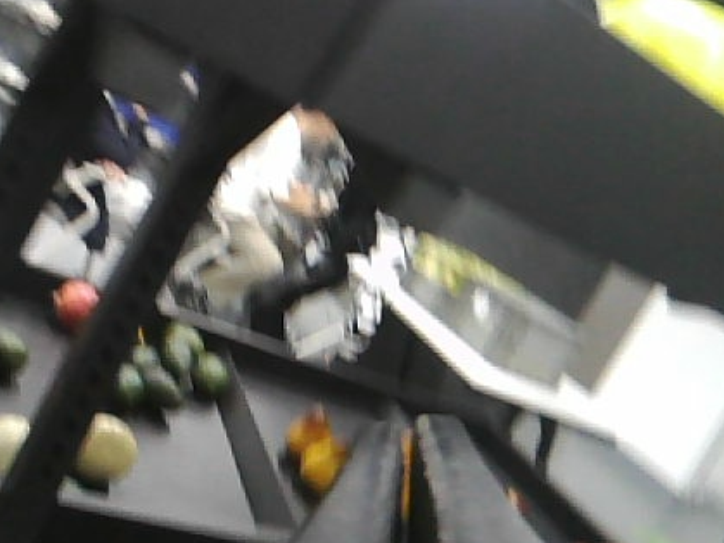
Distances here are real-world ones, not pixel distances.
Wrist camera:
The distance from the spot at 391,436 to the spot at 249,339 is 151.8 centimeters.
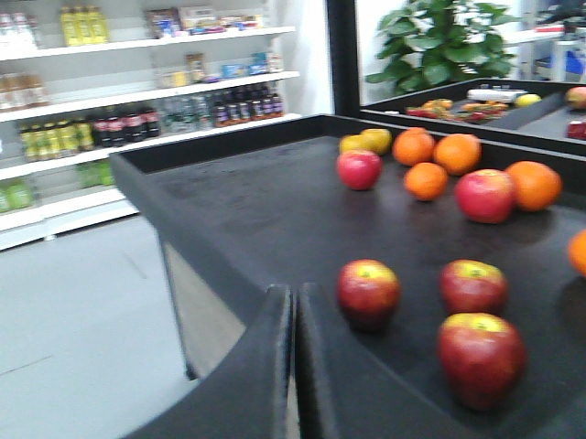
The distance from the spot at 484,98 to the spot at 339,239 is 119.8 centimeters.
